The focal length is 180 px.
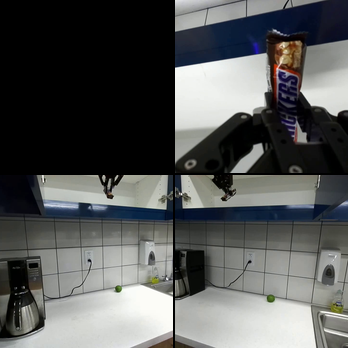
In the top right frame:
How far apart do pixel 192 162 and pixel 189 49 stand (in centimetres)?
19.2

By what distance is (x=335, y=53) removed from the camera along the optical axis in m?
0.215

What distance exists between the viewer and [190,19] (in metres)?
0.860

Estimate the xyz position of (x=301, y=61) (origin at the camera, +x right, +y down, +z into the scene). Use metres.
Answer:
(0.032, -0.021, 0.147)

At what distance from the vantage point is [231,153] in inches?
4.09

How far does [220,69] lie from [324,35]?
13.4cm

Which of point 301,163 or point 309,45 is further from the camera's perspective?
point 309,45

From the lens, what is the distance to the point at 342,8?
22.3 centimetres

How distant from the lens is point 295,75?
15.0cm

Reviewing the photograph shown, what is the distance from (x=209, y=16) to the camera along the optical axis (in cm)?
83.7

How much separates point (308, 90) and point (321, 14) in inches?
4.56

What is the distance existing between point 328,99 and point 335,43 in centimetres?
14.4

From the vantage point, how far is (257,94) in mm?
289

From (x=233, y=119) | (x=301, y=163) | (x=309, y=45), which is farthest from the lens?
(x=309, y=45)

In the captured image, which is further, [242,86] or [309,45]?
[242,86]

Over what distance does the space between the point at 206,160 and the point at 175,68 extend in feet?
0.574

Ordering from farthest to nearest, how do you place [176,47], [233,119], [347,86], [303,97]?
[347,86] > [176,47] > [303,97] > [233,119]

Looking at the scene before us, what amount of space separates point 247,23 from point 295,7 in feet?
0.224

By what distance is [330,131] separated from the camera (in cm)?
9.8

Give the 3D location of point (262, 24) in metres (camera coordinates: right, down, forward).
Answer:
(0.001, -0.082, 0.236)

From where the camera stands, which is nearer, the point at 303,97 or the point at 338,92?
the point at 303,97

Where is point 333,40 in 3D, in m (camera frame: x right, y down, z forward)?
(0.079, -0.051, 0.200)

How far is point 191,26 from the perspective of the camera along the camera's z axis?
2.711ft
